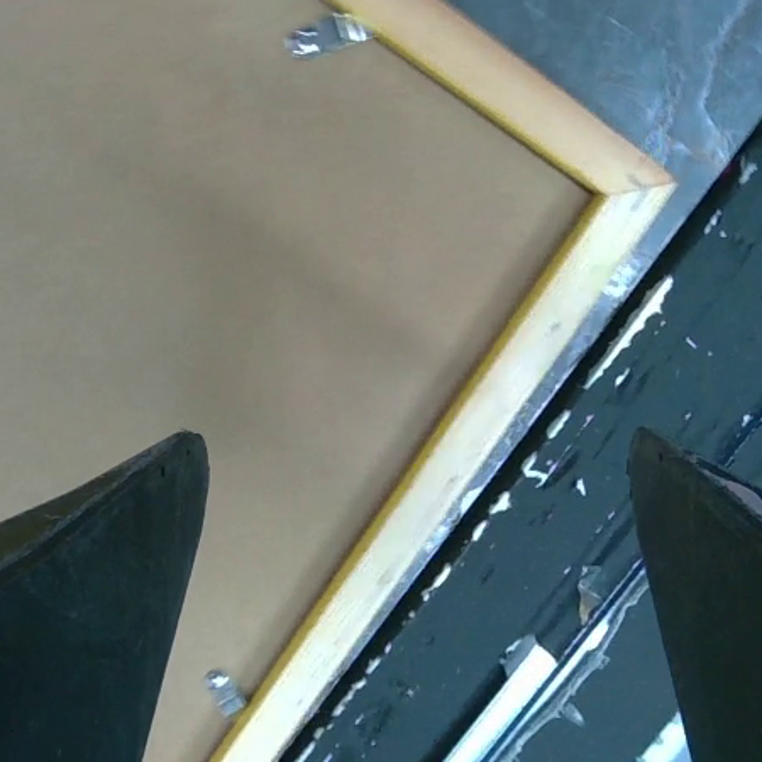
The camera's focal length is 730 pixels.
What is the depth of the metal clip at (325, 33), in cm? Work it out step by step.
Physical size ≈ 2.1 cm
Opposite edges: (286, 47), (358, 23)
Size in pixels = √((358 − 286)² + (47 − 23)²) = 76 px
Depth = focal length × physical size / size in pixels = 730 × 2.1 / 76 = 20.2 cm
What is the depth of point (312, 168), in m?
0.215
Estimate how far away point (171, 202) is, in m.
0.214
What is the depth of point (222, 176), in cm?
21.4
